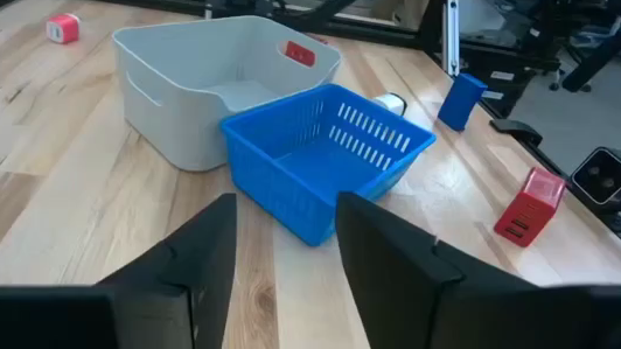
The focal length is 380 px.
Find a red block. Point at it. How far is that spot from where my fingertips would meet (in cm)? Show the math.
Where the fingertips would meet: at (292, 208), depth ≈ 11.0 cm
Red block: at (530, 210), depth ≈ 29.6 cm
Forward = object depth - fingertip depth = 29.6 - 11.0 = 18.6 cm
Right of the fingertips ≈ 20.6 cm
Down from the fingertips ≈ 3.5 cm
Total distance = √(forward² + right² + down²) = √(18.6² + 20.6² + 3.5²) = 28.0 cm
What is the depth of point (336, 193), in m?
0.327
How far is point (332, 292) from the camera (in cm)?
24.7
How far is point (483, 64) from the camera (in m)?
0.744
